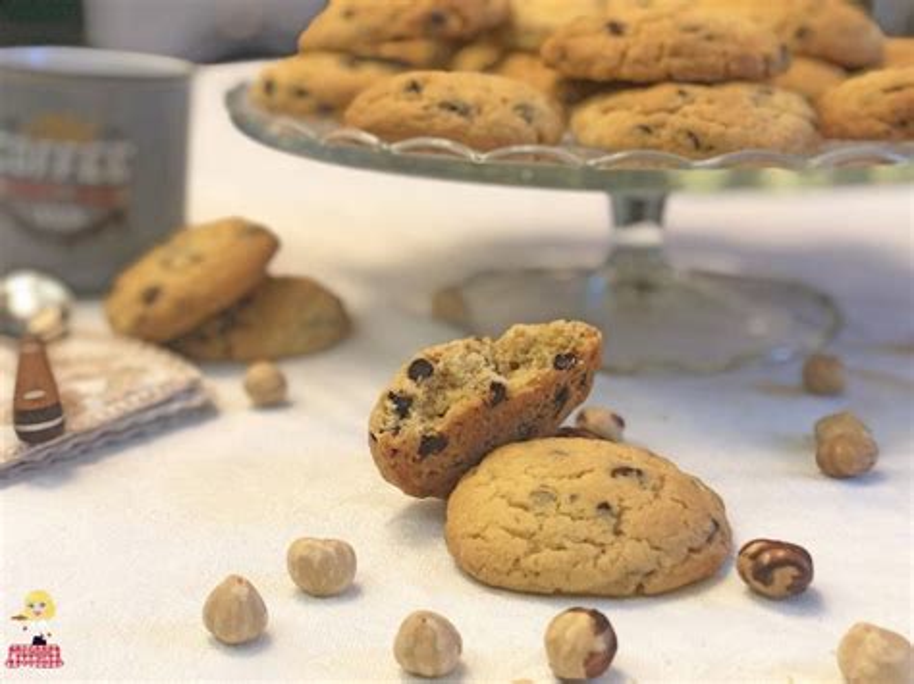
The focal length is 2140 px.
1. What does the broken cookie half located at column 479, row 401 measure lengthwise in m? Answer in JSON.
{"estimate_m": 0.056}
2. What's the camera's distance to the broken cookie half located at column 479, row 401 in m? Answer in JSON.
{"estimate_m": 0.468}
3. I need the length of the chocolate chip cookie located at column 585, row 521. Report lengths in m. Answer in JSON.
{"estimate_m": 0.060}
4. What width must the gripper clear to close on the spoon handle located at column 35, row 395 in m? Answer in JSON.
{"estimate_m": 0.011}
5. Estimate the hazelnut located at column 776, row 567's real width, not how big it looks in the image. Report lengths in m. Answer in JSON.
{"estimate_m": 0.012}
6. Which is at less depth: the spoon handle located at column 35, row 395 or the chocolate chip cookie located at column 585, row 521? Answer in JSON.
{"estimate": "chocolate chip cookie"}
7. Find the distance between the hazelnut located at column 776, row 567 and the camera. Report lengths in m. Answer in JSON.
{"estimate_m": 0.453}
